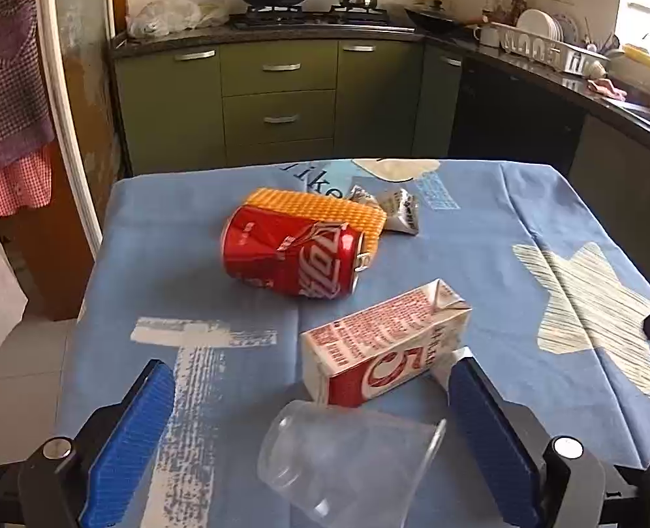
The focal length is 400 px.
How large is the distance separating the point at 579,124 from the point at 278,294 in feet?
3.347

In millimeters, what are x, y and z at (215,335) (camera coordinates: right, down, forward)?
(-84, 55, 300)

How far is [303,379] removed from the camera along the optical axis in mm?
273

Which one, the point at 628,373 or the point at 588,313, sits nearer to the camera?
the point at 628,373

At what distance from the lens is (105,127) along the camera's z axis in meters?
1.162

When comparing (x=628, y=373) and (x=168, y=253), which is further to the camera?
(x=168, y=253)

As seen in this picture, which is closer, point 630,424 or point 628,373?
point 630,424

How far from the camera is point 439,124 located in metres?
1.561

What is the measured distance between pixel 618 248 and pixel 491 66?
3.307ft

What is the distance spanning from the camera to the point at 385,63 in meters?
1.512

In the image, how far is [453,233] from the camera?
0.423 meters

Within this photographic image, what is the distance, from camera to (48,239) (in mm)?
960

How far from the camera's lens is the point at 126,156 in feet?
4.683

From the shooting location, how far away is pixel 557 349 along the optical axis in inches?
11.75

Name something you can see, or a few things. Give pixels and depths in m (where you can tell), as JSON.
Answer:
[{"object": "clear plastic cup", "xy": [350, 472]}, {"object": "blue tablecloth", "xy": [506, 237], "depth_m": 0.423}, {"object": "red cola can", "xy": [293, 256], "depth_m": 0.301}, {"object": "orange sponge", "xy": [320, 207], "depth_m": 0.391}, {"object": "silver wrapper", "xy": [398, 211], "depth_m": 0.412}]

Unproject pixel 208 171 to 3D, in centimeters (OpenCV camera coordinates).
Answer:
(-14.1, -11.2, 46.7)

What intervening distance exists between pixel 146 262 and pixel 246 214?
0.118 meters

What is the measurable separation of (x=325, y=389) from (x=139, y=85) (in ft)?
4.715
